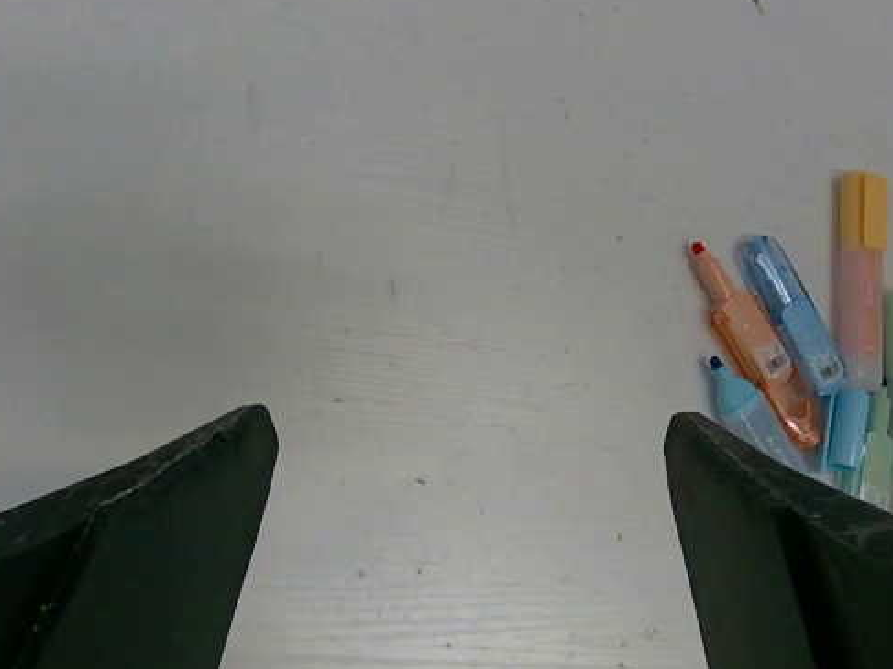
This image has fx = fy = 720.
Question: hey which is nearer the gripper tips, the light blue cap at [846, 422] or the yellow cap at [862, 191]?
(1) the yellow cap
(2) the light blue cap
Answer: (2)

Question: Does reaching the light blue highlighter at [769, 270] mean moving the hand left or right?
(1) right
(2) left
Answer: (1)

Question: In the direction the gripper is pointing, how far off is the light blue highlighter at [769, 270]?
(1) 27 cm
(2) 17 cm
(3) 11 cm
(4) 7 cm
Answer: (2)

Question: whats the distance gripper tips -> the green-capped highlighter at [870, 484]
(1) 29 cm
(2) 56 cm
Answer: (1)

